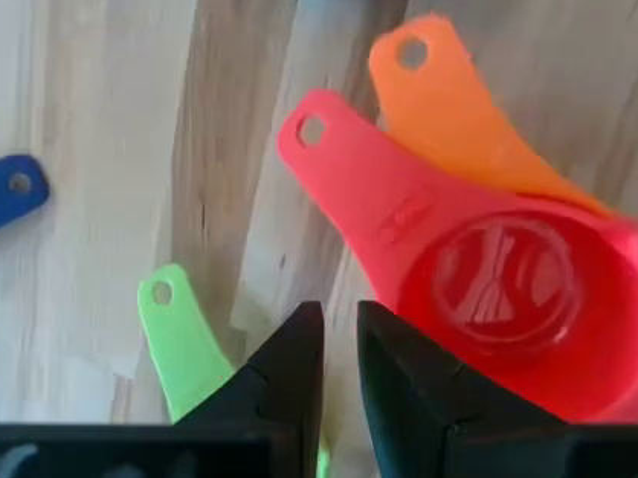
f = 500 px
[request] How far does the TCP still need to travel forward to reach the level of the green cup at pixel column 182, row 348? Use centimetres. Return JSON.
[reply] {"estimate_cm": 9.1}
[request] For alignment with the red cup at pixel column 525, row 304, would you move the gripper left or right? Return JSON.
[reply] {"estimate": "right"}
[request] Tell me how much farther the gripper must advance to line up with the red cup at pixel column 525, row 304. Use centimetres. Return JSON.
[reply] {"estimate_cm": 7.5}
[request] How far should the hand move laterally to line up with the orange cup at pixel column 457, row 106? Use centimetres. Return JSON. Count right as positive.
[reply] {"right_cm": 3.8}
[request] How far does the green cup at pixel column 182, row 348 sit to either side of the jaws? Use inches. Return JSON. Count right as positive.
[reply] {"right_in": -2.4}
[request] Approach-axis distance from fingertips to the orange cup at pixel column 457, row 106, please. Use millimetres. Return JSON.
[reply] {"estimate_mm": 60}
